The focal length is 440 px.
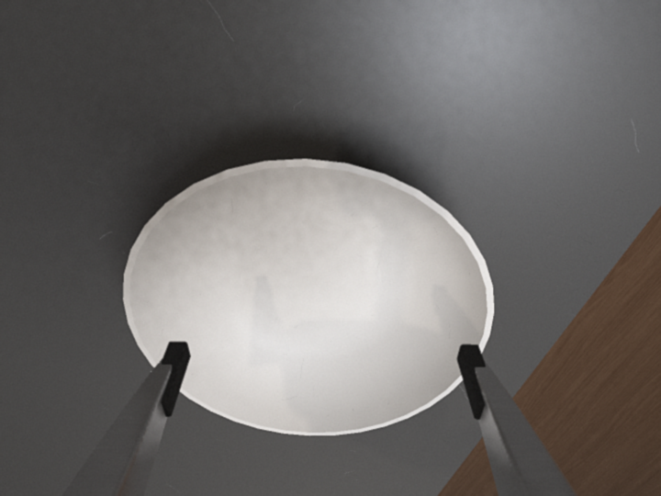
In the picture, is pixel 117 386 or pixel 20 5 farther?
pixel 117 386

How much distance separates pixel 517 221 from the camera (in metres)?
0.23

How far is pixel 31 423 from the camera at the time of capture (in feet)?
1.11

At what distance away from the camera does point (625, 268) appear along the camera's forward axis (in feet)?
3.92

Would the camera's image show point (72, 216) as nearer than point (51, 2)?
No

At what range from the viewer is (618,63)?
0.18 m

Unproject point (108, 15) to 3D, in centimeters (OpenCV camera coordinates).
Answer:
(-8.9, -9.4, 17.9)

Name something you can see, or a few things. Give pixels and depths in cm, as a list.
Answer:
- bowl (308, 296): 25.5 cm

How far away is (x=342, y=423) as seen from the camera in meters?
0.27

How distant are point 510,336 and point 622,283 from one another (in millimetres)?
1176

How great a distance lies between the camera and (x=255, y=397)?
26.8 centimetres

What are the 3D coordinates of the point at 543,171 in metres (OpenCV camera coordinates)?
(0.101, -0.037, 0.212)

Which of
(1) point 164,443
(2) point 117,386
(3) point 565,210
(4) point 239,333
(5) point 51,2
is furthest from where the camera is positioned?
(1) point 164,443

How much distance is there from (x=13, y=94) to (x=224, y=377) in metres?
0.18

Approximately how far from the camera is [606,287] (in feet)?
4.04

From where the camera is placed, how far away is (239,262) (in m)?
0.24

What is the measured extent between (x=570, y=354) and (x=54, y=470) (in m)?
1.41

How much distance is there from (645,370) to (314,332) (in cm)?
156.7
